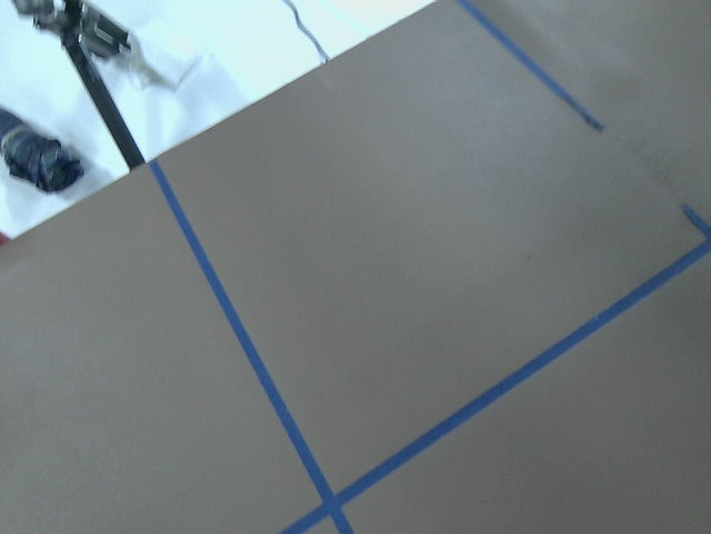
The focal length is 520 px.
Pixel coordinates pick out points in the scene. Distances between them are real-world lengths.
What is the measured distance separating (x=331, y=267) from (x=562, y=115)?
0.29 meters

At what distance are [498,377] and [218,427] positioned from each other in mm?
235

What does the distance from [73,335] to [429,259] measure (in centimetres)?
33.2

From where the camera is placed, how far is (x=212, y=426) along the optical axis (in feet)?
1.40

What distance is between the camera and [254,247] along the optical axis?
1.609ft

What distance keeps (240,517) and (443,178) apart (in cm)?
35.1

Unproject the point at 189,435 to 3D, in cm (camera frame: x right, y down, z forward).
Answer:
(-13.7, 13.7, 42.4)

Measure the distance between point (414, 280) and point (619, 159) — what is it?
242mm

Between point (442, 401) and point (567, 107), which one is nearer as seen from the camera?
point (442, 401)

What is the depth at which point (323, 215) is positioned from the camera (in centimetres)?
50.0

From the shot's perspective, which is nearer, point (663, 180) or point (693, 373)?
point (693, 373)

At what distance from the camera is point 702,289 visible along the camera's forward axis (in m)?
0.45

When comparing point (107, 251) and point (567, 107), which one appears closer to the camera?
point (107, 251)

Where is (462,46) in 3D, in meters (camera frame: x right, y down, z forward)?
(0.122, -0.254, 0.587)

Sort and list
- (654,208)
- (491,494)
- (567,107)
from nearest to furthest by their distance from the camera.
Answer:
(491,494), (654,208), (567,107)

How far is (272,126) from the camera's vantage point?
0.55 meters

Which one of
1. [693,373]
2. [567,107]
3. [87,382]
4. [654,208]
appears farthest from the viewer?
[567,107]

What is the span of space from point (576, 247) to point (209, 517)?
0.39m

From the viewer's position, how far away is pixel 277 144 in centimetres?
53.9

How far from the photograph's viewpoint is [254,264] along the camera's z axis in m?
0.48

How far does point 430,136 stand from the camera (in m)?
0.53

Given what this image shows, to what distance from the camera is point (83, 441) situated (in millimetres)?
428

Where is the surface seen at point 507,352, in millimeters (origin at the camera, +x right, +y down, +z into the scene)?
(128, 70, 435)
